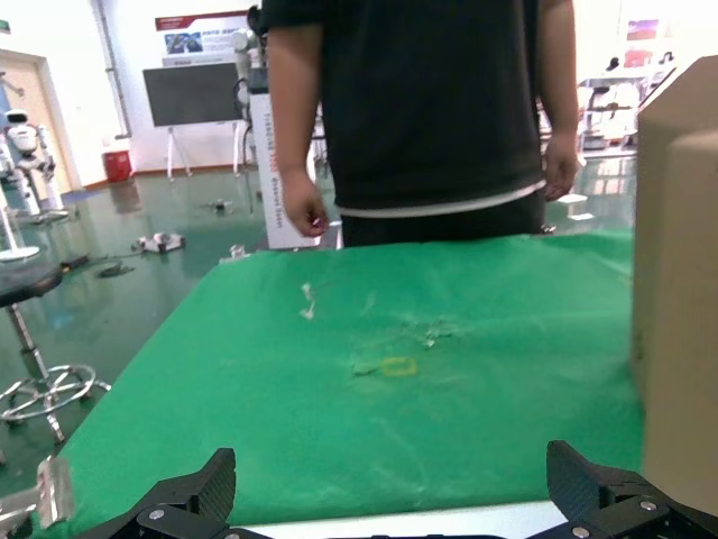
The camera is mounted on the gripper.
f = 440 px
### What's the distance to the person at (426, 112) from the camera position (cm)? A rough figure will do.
About 75 cm.

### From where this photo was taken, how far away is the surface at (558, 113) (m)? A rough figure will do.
The depth is 0.85 m.

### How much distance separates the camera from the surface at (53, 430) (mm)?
The camera is 1483 mm from the surface at (53, 430).

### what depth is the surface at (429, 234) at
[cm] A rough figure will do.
It's 86 cm away.

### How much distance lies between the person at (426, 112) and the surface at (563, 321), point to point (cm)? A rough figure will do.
approx 42 cm

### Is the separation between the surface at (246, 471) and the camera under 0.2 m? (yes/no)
No.

